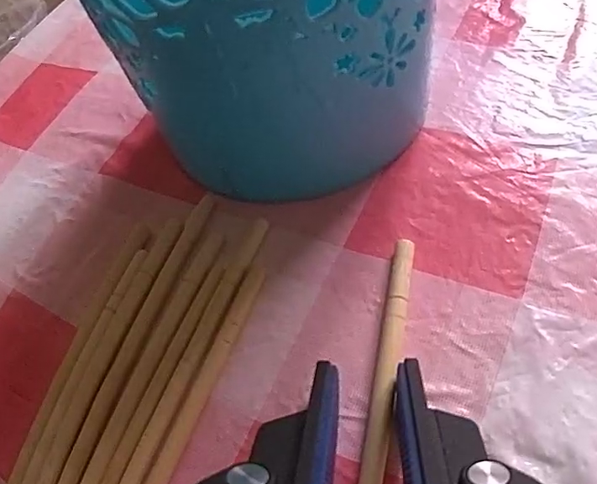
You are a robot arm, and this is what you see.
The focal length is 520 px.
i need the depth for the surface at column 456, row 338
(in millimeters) 130 millimeters
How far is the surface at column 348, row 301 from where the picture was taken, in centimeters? 14.4 centimeters
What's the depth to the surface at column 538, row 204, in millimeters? 148 millimeters
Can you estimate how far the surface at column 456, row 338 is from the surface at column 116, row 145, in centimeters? 15.6 centimeters
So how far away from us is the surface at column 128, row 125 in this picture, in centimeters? 21.2 centimeters
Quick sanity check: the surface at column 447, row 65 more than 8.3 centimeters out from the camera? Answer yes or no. yes
